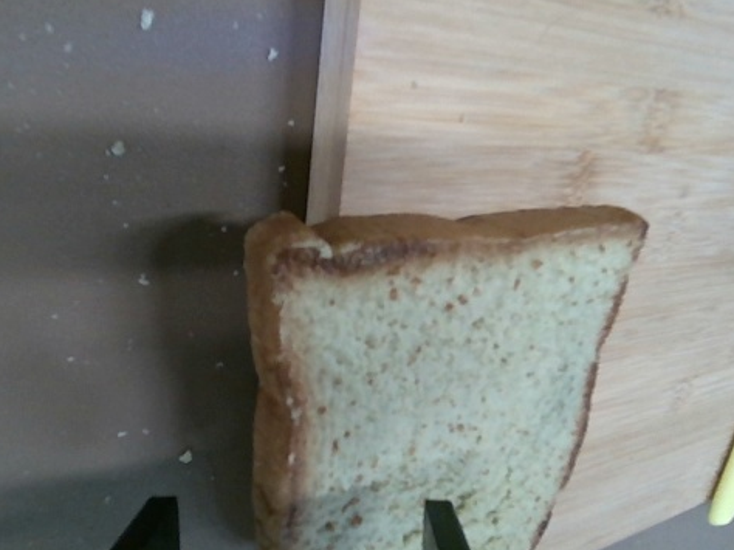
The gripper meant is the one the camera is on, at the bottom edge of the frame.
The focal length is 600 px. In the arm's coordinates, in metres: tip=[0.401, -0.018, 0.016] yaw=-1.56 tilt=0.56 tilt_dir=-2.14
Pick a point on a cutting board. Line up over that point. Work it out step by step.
Cutting board: at (641, 75)
Spot straight below the gripper: (304, 527)
Gap right in the picture ≈ 0.113 m
Gap up in the picture ≈ 0.113 m
Picture right, in the arm's axes = (cos(yaw), sin(yaw)) = (cos(-1.56), sin(-1.56)) = (0.011, -1.000)
Picture up, in the arm's axes = (-sin(yaw), cos(yaw)) = (1.000, 0.011)
Move = gap right × picture right + gap up × picture up = 0.113 × (0.011, -1.000) + 0.113 × (1.000, 0.011) = (0.114, -0.112) m
New position = tip + move = (0.401, -0.018) + (0.114, -0.112) = (0.515, -0.130) m
Distance to move = √(0.114² + (-0.112)²) = 0.160 m
Lined up before the move (within 0.02 m)? 0.160 ≥ 0.02, so no
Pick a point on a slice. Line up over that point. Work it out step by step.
Slice: at (425, 346)
Spot straight below the gripper: (304, 527)
Gap right in the picture ≈ 0.030 m
Gap up in the picture ≈ 0.053 m
Picture right, in the arm's axes = (cos(yaw), sin(yaw)) = (cos(-1.56), sin(-1.56)) = (0.011, -1.000)
Picture up, in the arm's axes = (-sin(yaw), cos(yaw)) = (1.000, 0.011)
Move = gap right × picture right + gap up × picture up = 0.030 × (0.011, -1.000) + 0.053 × (1.000, 0.011) = (0.053, -0.029) m
New position = tip + move = (0.401, -0.018) + (0.053, -0.029) = (0.454, -0.047) m
Distance to move = √(0.053² + (-0.029)²) = 0.060 m
Lined up before the move (within 0.02 m)? 0.060 ≥ 0.02, so no
